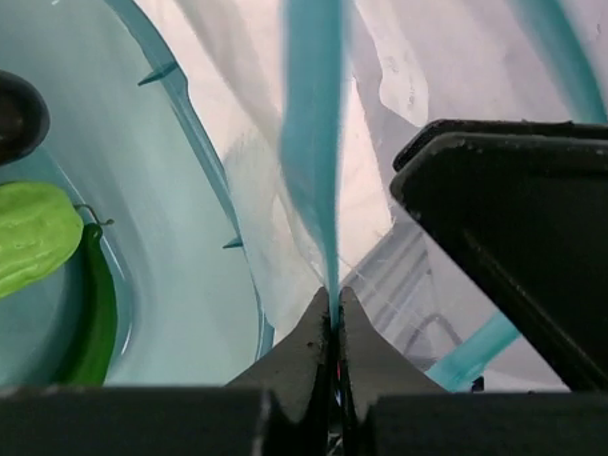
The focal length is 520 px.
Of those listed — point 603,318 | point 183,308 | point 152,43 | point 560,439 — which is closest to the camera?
point 560,439

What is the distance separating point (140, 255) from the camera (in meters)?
0.33

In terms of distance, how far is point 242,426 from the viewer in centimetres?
3.4

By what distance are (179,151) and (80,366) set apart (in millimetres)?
123

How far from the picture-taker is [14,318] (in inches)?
10.61

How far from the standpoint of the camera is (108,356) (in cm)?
28.7

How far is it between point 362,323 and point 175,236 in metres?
0.22

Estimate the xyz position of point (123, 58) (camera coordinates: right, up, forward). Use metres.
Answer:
(-0.086, 0.081, 0.255)

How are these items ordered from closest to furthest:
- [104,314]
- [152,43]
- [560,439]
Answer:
[560,439], [152,43], [104,314]

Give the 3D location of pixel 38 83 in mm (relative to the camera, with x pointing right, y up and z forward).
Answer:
(-128, 70, 259)

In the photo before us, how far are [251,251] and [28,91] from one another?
14.1cm

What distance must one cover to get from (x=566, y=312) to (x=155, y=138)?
237mm

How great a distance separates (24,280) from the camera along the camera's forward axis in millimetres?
236

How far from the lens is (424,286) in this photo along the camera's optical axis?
71.5 centimetres

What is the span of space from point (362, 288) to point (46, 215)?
1.270ft

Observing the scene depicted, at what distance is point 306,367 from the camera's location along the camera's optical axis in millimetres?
89

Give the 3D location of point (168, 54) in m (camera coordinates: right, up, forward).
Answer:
(-0.065, 0.084, 0.257)

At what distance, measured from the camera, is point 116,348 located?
0.31m

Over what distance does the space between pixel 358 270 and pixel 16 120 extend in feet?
1.29

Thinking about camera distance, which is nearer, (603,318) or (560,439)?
(560,439)

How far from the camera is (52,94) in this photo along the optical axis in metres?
0.27

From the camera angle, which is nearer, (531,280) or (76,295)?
(531,280)

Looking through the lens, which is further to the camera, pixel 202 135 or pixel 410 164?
pixel 202 135
